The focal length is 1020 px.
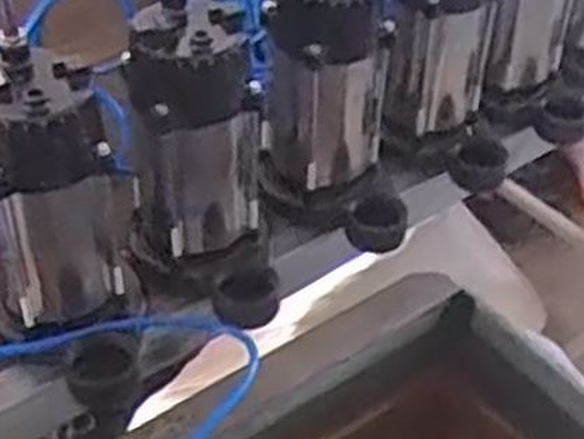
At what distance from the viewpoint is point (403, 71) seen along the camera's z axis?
901 millimetres

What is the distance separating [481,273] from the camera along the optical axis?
5.472 feet

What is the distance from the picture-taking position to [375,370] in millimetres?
878

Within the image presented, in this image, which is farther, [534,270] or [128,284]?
[534,270]

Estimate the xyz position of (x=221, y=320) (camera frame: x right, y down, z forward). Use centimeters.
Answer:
(-5.7, 8.2, 83.8)

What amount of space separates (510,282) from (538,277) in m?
0.421

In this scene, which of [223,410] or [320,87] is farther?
[320,87]

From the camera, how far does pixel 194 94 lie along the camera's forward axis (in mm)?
750

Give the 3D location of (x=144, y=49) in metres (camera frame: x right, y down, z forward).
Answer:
(-0.106, -0.122, 0.746)

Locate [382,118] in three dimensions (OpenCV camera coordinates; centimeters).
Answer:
(8.2, -9.1, 92.2)

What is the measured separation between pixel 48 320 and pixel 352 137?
0.992ft

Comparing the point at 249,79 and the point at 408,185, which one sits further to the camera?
the point at 408,185

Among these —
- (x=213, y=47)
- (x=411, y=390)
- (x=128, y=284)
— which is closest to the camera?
(x=213, y=47)

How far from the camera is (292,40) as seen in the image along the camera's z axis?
81.8 centimetres

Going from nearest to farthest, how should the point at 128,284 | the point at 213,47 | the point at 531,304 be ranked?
the point at 213,47, the point at 128,284, the point at 531,304

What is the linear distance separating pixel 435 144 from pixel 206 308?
0.985 ft

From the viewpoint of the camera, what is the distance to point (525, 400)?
89.9cm

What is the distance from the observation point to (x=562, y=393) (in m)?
0.871

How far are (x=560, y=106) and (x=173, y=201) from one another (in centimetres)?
43.3

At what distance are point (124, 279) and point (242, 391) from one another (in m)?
0.134

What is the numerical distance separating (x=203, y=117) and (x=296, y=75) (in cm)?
10.3

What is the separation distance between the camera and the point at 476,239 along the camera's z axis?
5.381 feet

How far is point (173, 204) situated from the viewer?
2.733ft
